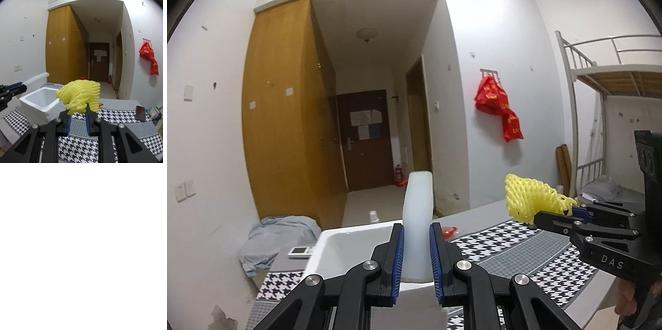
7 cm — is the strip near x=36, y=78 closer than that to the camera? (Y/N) N.
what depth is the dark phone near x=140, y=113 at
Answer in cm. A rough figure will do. The dark phone near x=140, y=113 sits 35 cm from the camera.
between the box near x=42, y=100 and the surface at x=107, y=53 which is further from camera Of the two, the box near x=42, y=100 and the surface at x=107, y=53, the farther is the surface at x=107, y=53.
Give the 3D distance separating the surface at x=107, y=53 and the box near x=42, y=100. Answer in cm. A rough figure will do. From the surface at x=107, y=53 to the box near x=42, y=100 it is 384 cm.
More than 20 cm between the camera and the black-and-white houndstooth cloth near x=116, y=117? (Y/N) Y.
